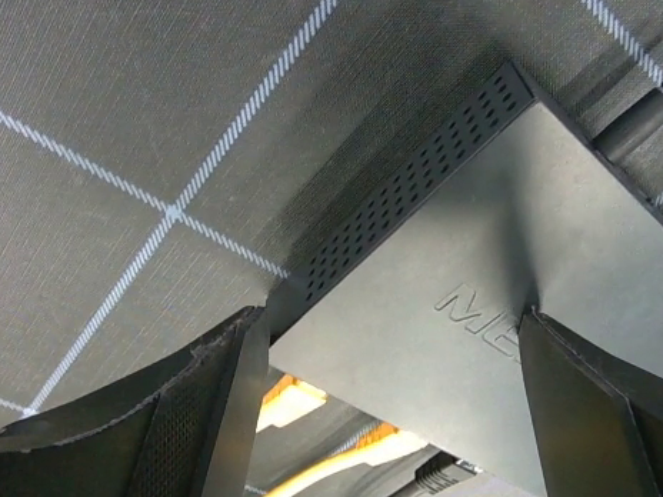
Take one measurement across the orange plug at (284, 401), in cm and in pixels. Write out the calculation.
True size ≈ 1.4 cm
Edges: (274, 385), (295, 420)
Size in the image = √((295 - 274)² + (420 - 385)²) = 41 px
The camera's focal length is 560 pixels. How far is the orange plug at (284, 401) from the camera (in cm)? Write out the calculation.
Distance = focal length × true size / size in the image = 560 × 1.4 / 41 = 19.1 cm
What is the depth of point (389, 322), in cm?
14.7
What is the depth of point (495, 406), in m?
0.172
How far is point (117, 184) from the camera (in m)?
0.145
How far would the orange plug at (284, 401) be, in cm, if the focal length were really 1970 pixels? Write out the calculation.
Distance = focal length × true size / size in the image = 1970 × 1.4 / 41 = 67.3 cm
